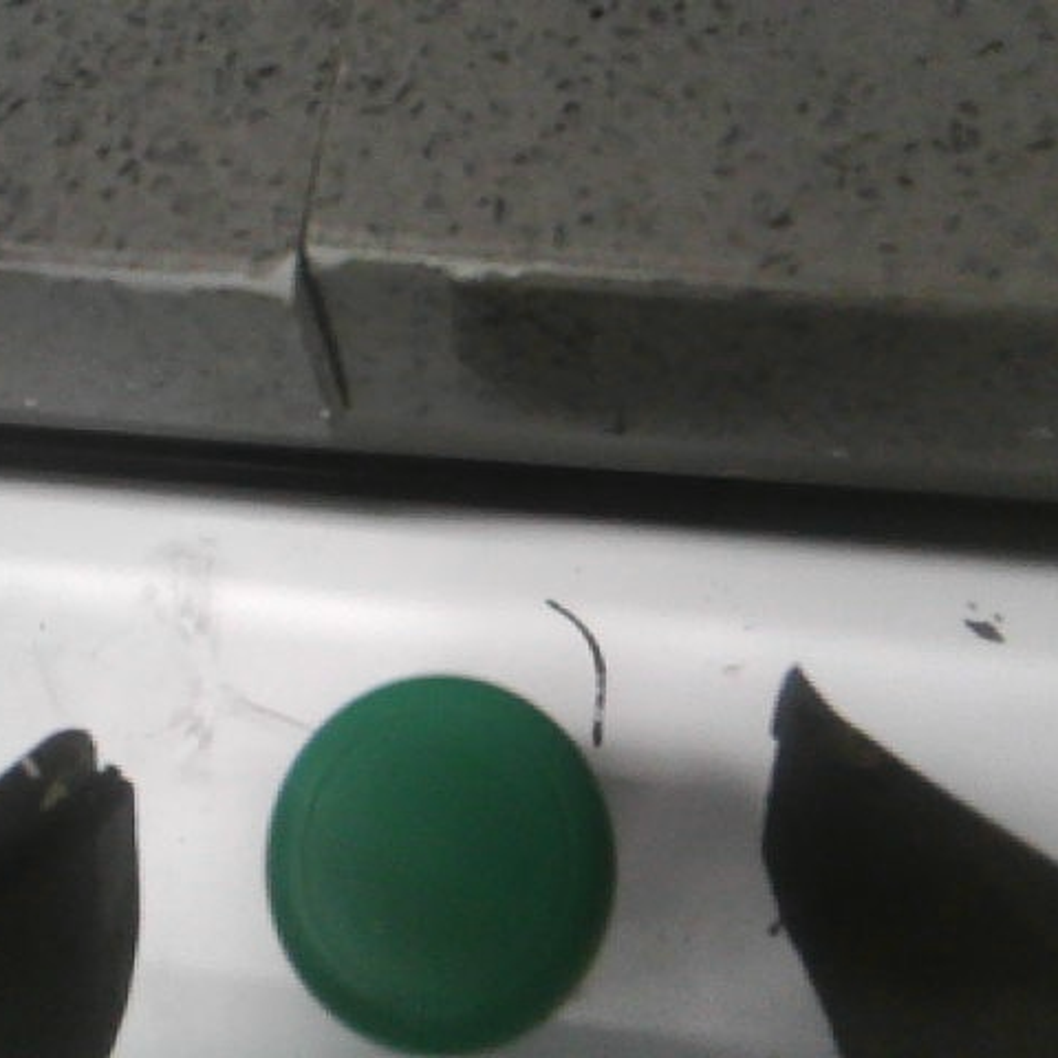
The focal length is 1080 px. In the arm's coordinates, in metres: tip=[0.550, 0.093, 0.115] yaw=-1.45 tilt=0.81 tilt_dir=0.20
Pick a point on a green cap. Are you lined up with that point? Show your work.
Green cap: at (444, 862)
Going straight down, the gripper lands at: (451, 807)
Error right in the image ≈ -0.001 m
Error up in the image ≈ -0.006 m
Image right, in the arm's axes = (cos(yaw), sin(yaw)) = (cos(-1.45), sin(-1.45)) = (0.121, -0.993)
Image up, in the arm's axes = (-sin(yaw), cos(yaw)) = (0.993, 0.121)
Move = error right × image right + error up × image up = -0.001 × (0.121, -0.993) + (-0.006) × (0.993, 0.121) = (-0.006, 0.000) m
Target = tip + move = (0.550, 0.093) + (-0.006, 0.000) = (0.544, 0.093) m
Distance to move = √((-0.006)² + 0.000²) = 0.006 m
Lined up (within 0.02 m)? 0.006 < 0.02, so yes
